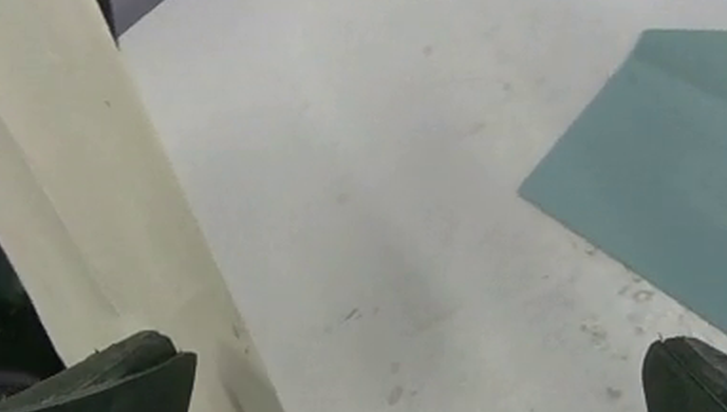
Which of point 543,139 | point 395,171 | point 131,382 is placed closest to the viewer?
point 131,382

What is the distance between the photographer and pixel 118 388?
121mm

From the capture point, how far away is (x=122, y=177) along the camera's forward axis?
0.161 meters

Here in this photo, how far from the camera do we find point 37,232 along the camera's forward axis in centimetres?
19.6

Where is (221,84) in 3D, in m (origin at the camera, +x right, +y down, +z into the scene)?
(-0.110, -0.094, 0.661)

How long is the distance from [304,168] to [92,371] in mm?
467

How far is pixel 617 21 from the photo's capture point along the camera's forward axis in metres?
0.517

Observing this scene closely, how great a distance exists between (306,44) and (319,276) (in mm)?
192

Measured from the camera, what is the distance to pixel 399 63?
585 mm

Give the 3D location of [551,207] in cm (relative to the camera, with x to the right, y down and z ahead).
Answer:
(11.2, 0.1, 48.5)

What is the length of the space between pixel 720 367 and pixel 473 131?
42.3 cm

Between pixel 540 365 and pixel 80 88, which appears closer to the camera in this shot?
pixel 80 88

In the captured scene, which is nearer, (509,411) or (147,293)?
(147,293)

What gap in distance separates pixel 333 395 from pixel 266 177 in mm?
175

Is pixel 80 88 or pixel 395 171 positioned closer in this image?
pixel 80 88

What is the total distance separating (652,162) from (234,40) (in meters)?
0.356

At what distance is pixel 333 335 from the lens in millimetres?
519

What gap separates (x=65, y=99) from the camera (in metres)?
0.167

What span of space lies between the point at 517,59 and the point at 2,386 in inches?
17.44

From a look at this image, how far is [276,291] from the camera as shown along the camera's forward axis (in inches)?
21.78

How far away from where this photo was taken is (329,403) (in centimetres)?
50.0

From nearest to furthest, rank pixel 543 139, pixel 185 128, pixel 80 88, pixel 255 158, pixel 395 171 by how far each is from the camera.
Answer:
pixel 80 88 < pixel 543 139 < pixel 395 171 < pixel 255 158 < pixel 185 128

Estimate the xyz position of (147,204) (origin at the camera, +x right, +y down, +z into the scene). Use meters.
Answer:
(-0.040, 0.000, 0.158)
